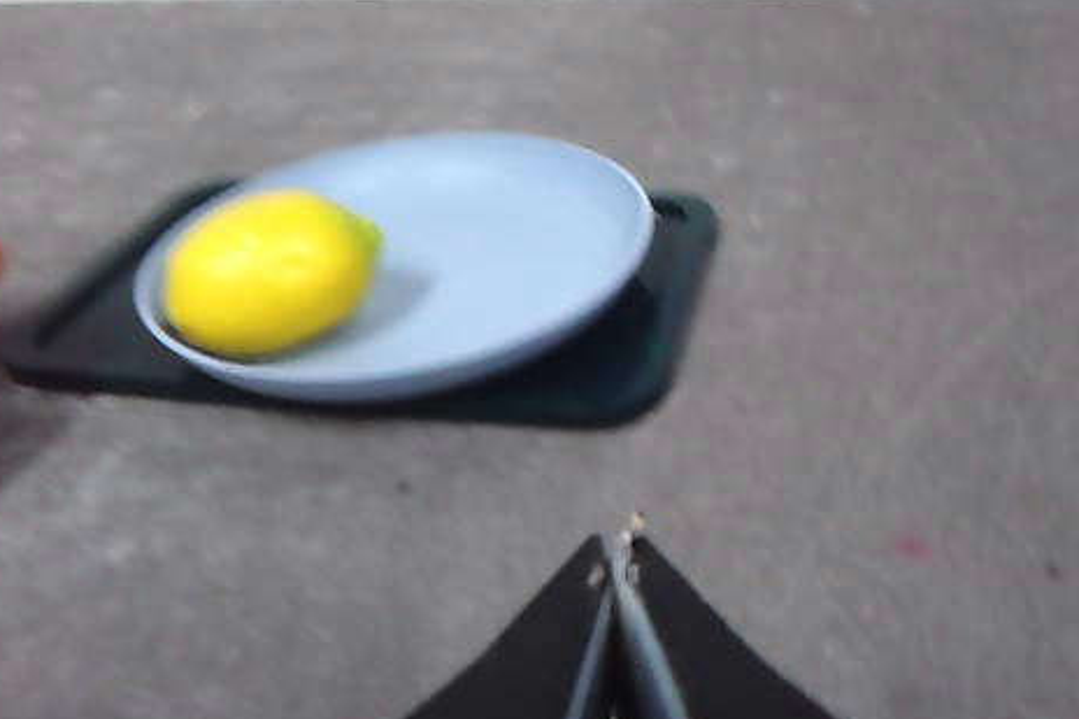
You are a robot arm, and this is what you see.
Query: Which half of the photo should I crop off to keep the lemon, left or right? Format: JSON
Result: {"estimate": "right"}
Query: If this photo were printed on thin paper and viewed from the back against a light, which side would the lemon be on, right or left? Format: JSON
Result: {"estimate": "right"}
